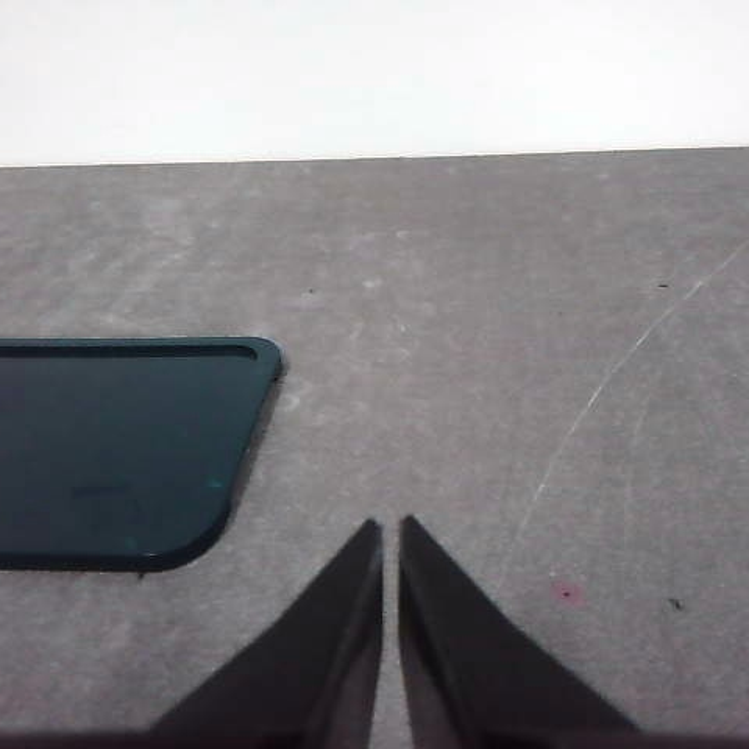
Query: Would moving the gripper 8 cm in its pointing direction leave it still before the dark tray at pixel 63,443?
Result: Yep
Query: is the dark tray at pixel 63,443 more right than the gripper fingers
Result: Nope
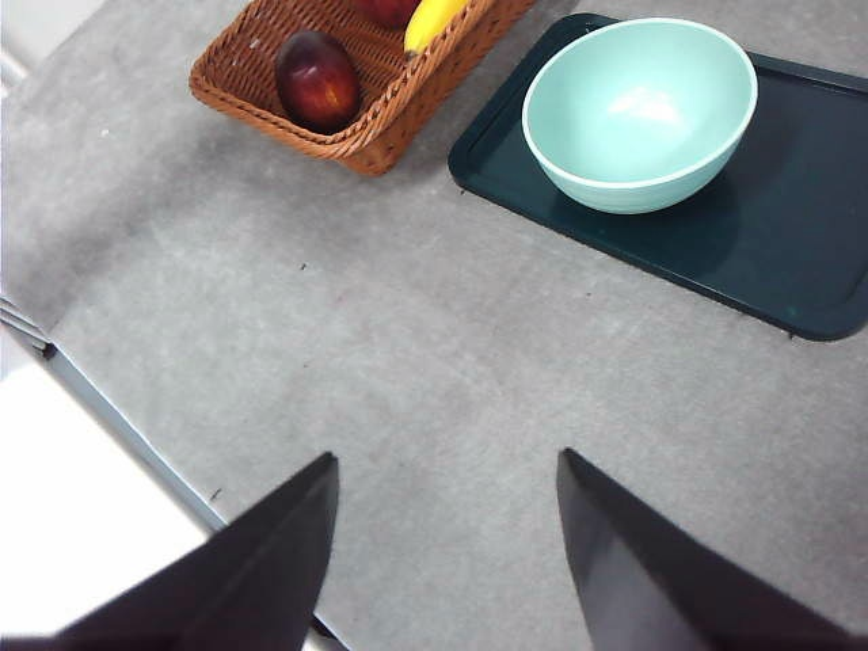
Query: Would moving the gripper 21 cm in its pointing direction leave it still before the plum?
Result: Yep
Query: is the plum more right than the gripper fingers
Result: Nope
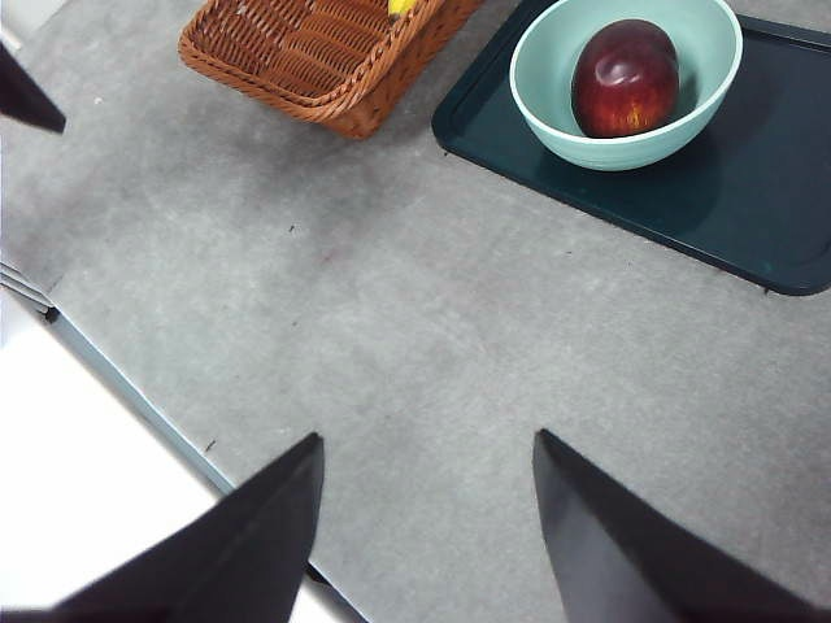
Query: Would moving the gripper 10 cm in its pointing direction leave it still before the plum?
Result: Yep
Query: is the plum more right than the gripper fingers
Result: Yep
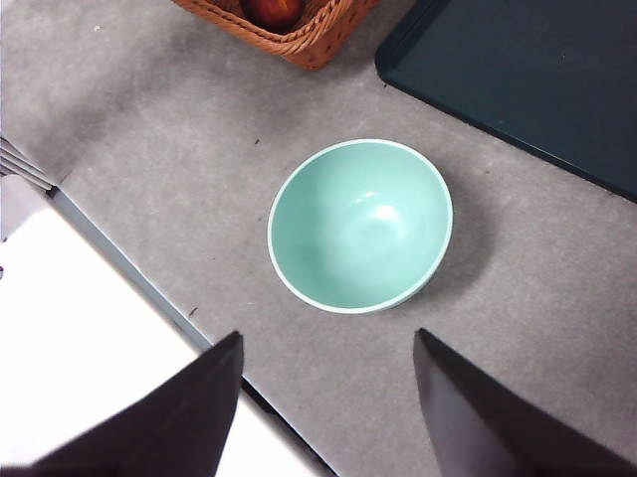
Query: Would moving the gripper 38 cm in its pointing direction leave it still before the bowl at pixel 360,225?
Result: Nope
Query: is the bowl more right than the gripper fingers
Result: Yep
